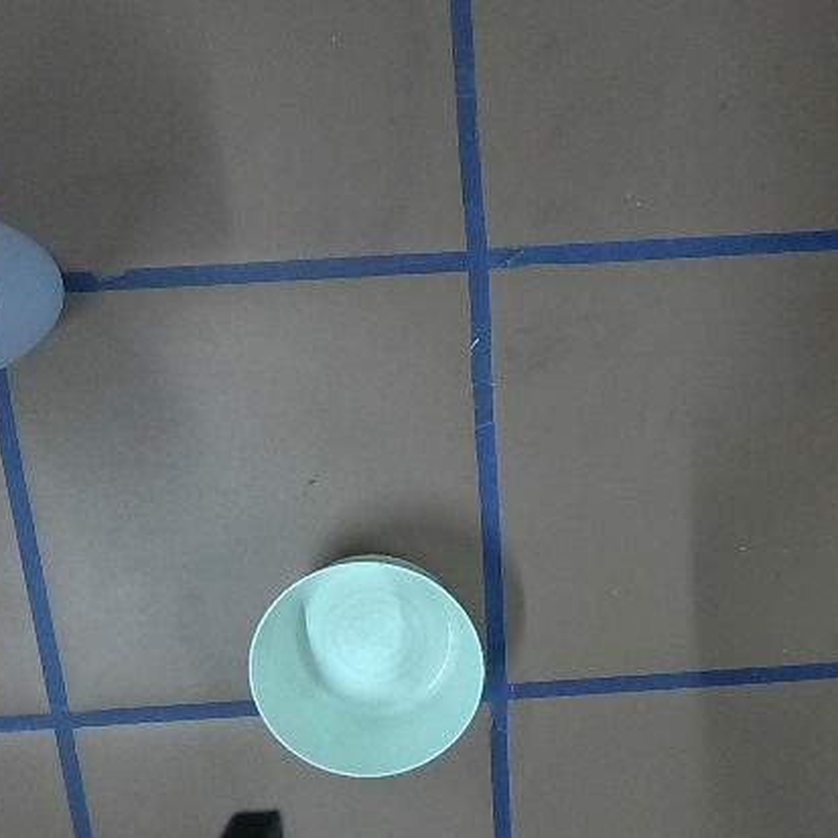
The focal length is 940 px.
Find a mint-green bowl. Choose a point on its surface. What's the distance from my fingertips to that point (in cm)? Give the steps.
Where the fingertips would meet: at (564, 829), depth: about 16.0 cm
Mint-green bowl: at (366, 668), depth: about 52.2 cm
Forward = object depth - fingertip depth = 52.2 - 16.0 = 36.2 cm
Right of the fingertips: about -8.2 cm
Down from the fingertips: about 4.1 cm
Distance = sqrt(forward^2 + right^2 + down^2) = sqrt(36.2^2 + (-8.2)^2 + 4.1^2) = 37.3 cm
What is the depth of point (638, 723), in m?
0.54
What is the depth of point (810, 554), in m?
0.52
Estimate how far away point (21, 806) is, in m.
0.54
